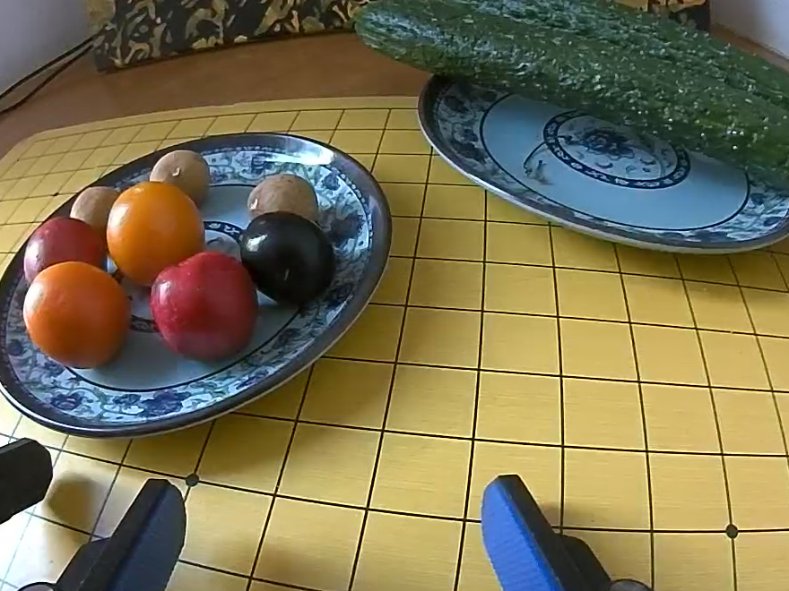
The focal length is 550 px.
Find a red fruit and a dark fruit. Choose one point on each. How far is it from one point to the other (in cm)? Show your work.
Red fruit: at (202, 297), depth ≈ 14.2 cm
Dark fruit: at (287, 253), depth ≈ 15.5 cm
Offset in the image plane ≈ 2.5 cm
Depth offset = 15.5 - 14.2 = 1.3 cm
Total distance = √(offset in the image plane² + depth offset²) = √(2.5² + 1.3²) = 2.8 cm
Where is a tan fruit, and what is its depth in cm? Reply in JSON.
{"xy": [281, 192], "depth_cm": 17.6}
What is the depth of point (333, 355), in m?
0.161
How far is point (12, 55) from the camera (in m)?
0.408
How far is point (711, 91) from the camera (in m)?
0.152
